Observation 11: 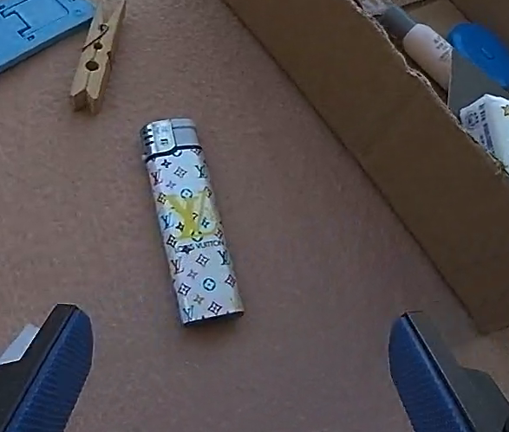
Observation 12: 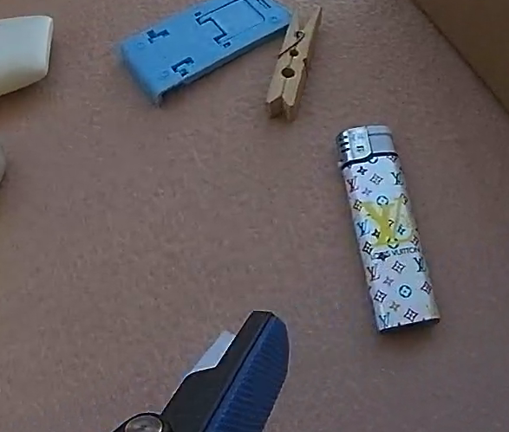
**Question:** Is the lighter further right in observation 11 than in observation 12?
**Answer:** no

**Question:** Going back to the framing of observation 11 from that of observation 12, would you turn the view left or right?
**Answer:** right

